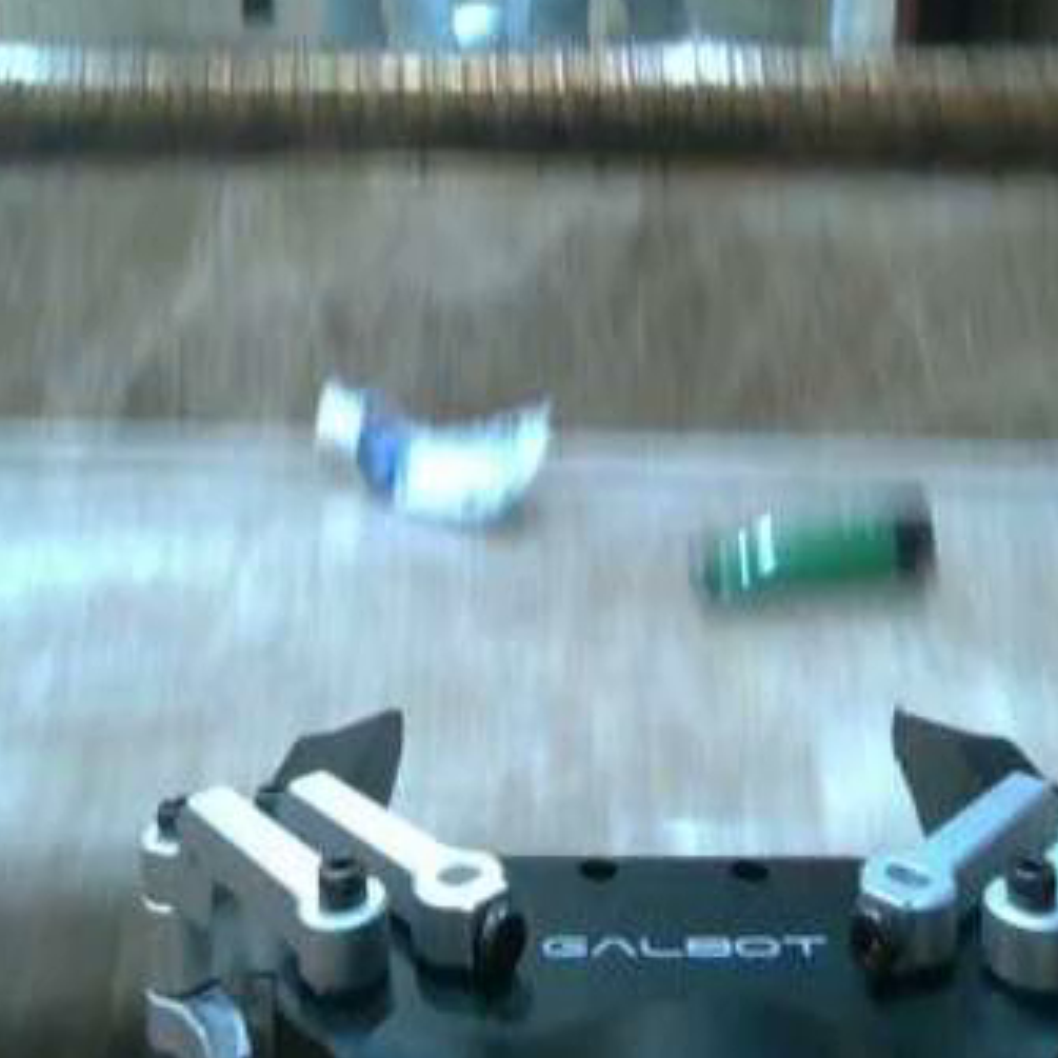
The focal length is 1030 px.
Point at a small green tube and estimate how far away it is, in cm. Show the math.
Location: (781, 554)
Edge pixels: (696, 566), (931, 535)
Span in the image = sqrt((931 - 696)**2 + (566 - 535)**2) = 237 px
True span ~ 10.4 cm
Distance = focal length * true span / span in the image = 1030 * 10.4 / 237 = 45.2 cm
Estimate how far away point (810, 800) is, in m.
0.290
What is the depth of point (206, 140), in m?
0.630
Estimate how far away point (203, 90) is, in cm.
61.7
